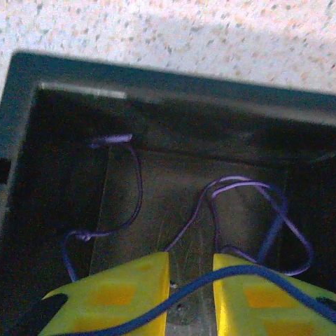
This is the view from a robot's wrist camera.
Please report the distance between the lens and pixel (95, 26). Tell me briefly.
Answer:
Around 0.165 m.
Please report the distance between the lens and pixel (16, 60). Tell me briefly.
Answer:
Around 0.078 m.
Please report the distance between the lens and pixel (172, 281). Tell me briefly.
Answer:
Around 0.141 m.
